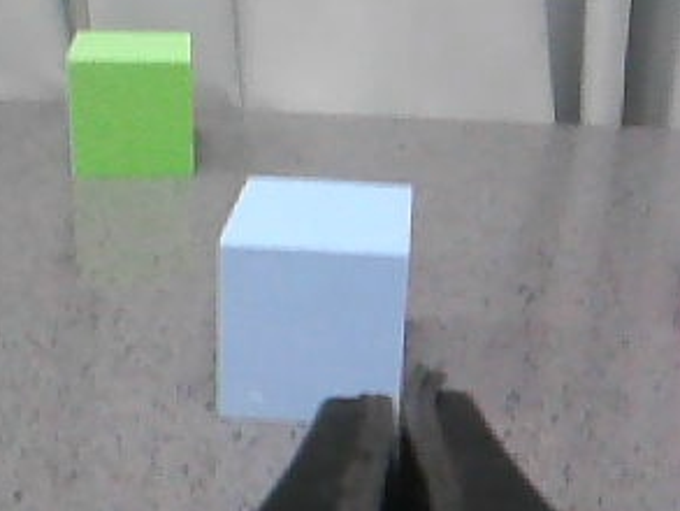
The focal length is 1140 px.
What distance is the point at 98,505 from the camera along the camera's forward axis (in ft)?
1.103

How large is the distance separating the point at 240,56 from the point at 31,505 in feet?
1.383

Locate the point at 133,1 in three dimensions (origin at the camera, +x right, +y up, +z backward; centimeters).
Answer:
(-12.2, 15.1, -67.8)

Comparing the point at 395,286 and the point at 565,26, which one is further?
the point at 565,26

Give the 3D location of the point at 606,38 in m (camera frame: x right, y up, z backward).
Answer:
(0.166, 0.135, -0.696)

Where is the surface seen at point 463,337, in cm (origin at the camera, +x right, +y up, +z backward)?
(4.7, -3.2, -43.7)

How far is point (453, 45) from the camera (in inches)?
27.36

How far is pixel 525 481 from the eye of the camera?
0.327 feet

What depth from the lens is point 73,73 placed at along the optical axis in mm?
562

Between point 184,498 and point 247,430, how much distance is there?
40mm

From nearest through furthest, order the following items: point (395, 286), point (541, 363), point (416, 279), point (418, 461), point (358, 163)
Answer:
point (418, 461)
point (395, 286)
point (541, 363)
point (416, 279)
point (358, 163)

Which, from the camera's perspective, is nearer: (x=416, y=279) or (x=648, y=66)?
(x=416, y=279)

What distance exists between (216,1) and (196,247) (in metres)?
0.227

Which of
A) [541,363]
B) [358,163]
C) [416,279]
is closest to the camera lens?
[541,363]

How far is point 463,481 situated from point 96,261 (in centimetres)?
41.1

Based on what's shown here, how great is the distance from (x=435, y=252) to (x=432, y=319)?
0.219ft

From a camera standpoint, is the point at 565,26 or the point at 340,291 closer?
the point at 340,291

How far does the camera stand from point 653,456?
364 mm

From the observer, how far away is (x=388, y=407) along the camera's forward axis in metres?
0.122

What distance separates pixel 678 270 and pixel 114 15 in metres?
0.369

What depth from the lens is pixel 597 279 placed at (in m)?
0.489

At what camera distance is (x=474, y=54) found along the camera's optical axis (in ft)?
2.286

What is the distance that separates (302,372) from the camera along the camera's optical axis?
0.371 meters
